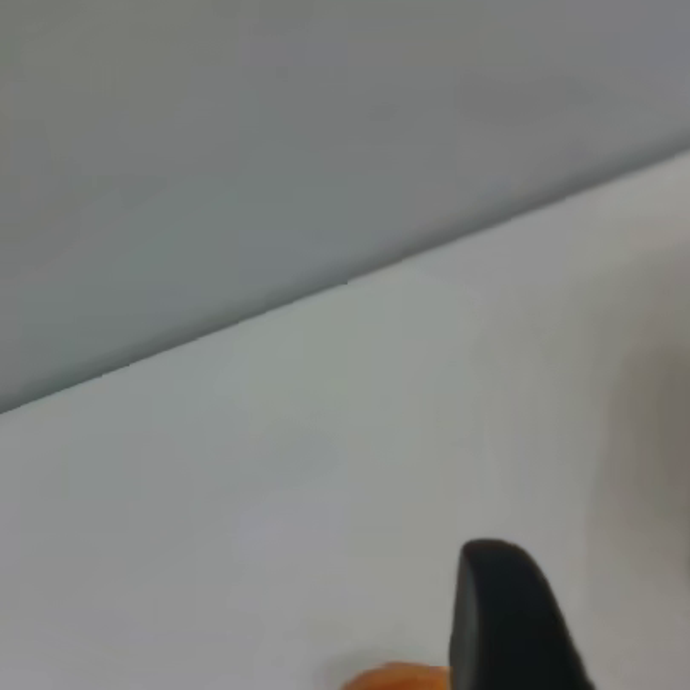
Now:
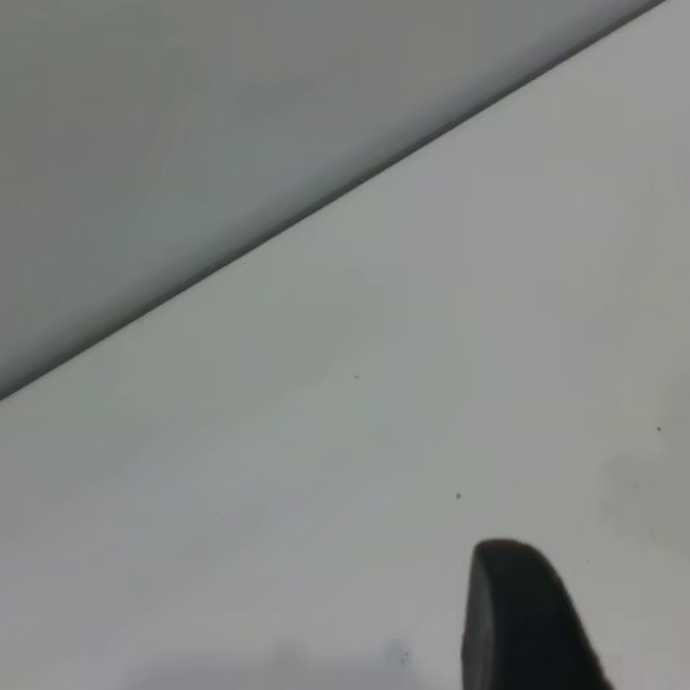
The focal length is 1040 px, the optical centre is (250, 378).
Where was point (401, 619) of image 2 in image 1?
[295, 552]
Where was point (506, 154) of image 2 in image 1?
[417, 291]
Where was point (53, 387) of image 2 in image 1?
[99, 392]
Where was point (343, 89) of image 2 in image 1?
[313, 233]
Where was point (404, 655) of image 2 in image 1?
[293, 573]
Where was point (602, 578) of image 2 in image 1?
[427, 544]
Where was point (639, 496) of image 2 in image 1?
[460, 500]
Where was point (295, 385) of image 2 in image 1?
[255, 408]
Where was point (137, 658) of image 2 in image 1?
[123, 554]
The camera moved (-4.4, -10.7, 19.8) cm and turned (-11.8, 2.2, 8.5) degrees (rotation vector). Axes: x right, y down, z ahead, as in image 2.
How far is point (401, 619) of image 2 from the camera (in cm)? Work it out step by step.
Same point in image 1: (295, 552)
Lens distortion: small
Corrected for the turn = (295, 552) rotated by (11.8, -2.2, -8.5) degrees = (264, 331)
Parallax in y = 331 - 619 = -288 px
Pixels from centre = 331 - 378 = -47 px
Depth = (focal length * move down - pixels from centre * move ahead) / parallax = (1040 * (-10.7) - (-47) * 19.8) / (-288) = (-11128 - (-930.6)) / (-288) = -10197.4 / (-288) = 35.4 cm
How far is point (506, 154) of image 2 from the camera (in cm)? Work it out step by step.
Same point in image 1: (417, 291)
Lens distortion: small
Corrected for the turn = (417, 291) rotated by (11.8, -2.2, -8.5) degrees = (351, 48)
Parallax in x = 351 - 506 = -155 px
Pixels from centre = 351 - 250 = 101 px
Depth = (focal length * move right - pixels from centre * move ahead) / parallax = (1040 * (-4.4) - 101 * 19.8) / (-155) = (-4576 - 1999.8) / (-155) = -6575.8 / (-155) = 42.4 cm
